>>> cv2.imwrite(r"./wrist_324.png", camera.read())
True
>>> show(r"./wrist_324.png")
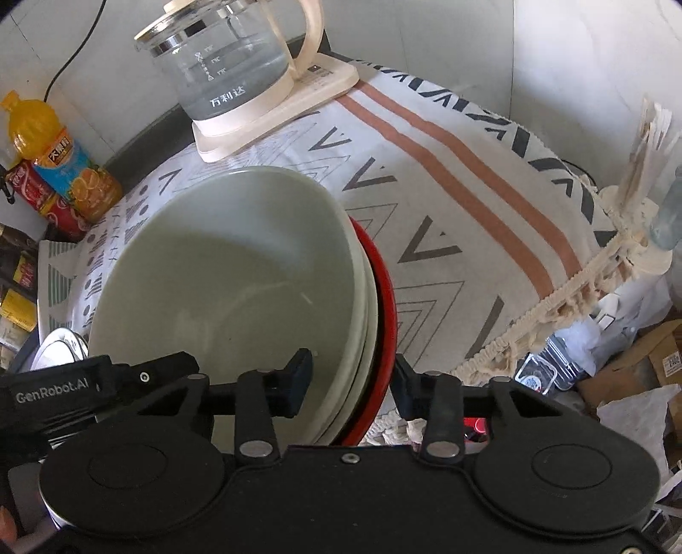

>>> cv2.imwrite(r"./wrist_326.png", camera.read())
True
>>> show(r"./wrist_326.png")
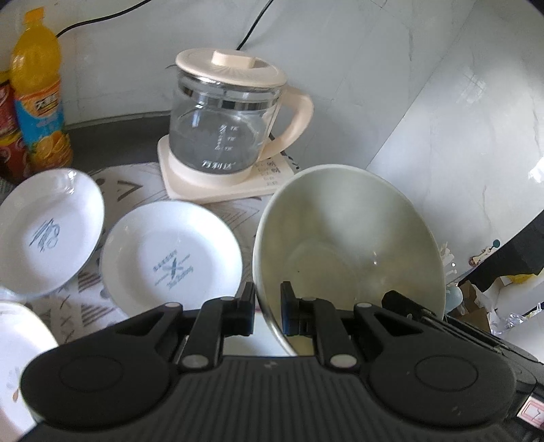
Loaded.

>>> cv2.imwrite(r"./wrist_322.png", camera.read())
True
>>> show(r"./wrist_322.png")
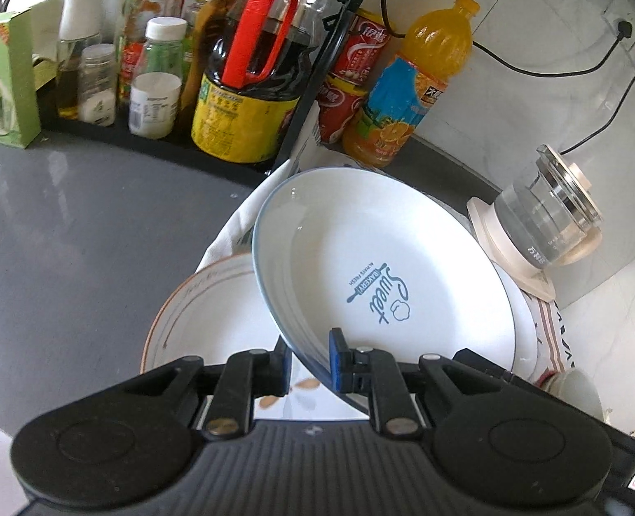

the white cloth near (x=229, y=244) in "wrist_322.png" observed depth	239 millimeters
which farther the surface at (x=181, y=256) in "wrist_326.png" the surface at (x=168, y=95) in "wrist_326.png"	The surface at (x=168, y=95) in "wrist_326.png"
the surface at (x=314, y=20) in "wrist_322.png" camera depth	209 millimeters
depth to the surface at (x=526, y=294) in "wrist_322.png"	440 millimeters
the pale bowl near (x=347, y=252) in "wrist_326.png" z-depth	211 millimeters
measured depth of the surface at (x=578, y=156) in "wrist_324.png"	684 millimeters
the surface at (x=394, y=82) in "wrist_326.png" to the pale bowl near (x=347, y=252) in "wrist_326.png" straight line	684 millimeters
